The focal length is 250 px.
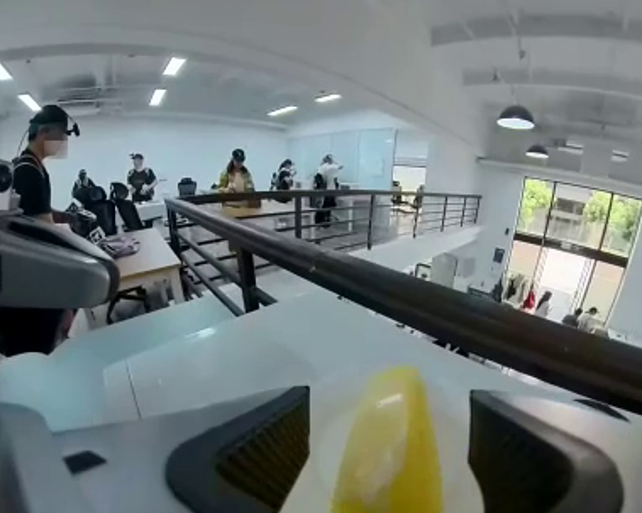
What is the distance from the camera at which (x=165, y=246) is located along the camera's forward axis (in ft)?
5.282

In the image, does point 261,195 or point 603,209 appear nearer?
point 261,195

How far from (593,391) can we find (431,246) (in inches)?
194.94

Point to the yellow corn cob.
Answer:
(388, 507)

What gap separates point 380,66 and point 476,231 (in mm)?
5219

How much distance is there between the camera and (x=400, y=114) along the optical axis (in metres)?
3.426

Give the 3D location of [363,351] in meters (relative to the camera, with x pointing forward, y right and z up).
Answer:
(0.264, 0.043, -0.102)

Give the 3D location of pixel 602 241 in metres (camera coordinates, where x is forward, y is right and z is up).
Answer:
(3.811, 6.600, 0.424)

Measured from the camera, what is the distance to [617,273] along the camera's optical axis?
139.34 inches

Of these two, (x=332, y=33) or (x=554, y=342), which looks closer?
(x=554, y=342)

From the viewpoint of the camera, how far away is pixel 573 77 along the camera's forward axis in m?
2.410

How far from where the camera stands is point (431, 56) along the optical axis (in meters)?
3.273

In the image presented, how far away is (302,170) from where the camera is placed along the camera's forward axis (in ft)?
21.270

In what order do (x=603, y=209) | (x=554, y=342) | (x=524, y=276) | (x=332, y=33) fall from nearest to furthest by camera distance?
(x=554, y=342) → (x=332, y=33) → (x=603, y=209) → (x=524, y=276)

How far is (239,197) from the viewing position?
8.235 feet

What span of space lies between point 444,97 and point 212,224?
4.636m

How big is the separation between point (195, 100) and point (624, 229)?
33.794 feet

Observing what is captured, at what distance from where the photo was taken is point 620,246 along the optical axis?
3433 millimetres
